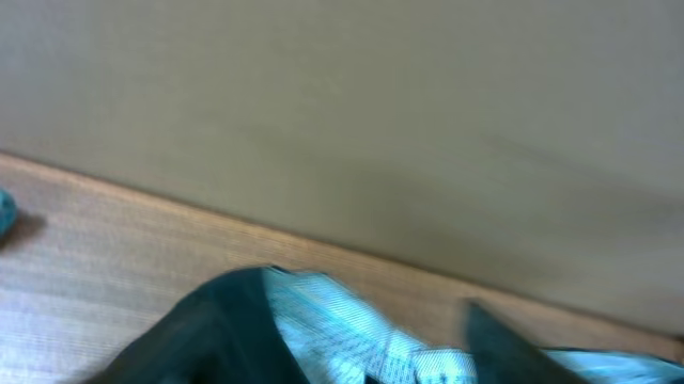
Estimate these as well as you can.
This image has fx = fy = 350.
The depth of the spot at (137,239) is 290 mm.
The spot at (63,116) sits 256 mm from the camera.
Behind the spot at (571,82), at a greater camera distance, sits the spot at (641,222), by 85 mm.
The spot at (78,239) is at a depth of 275 mm.
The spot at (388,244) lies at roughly 343 mm from the camera.
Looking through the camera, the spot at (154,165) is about 288 mm away.
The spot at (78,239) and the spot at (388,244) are 266 mm apart.
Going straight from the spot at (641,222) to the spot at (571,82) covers 166 mm.
